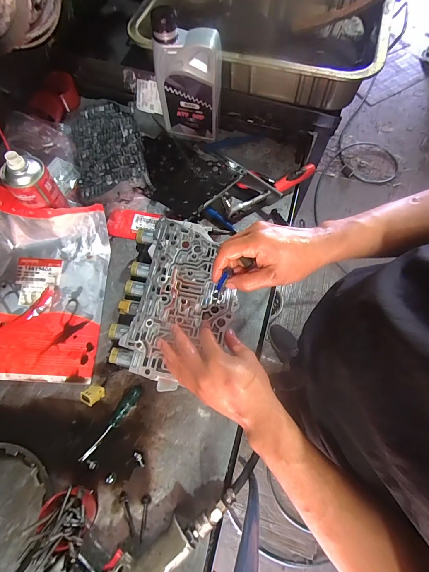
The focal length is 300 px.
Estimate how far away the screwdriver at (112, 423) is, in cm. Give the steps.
Edges: (139, 385), (85, 462)
True span across the view ≈ 15.4 cm
Apparent span = √((139 - 85)² + (462 - 385)²) = 94 px
Distance = focal length · true span / apparent span = 300 · 15.4 / 94 = 49.1 cm
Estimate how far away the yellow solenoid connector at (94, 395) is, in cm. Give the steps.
Edges: (82, 402), (103, 386)
True span across the view ≈ 4.1 cm
Apparent span = √((103 - 82)² + (402 - 386)²) = 26 px
Distance = focal length · true span / apparent span = 300 · 4.1 / 26 = 47.3 cm
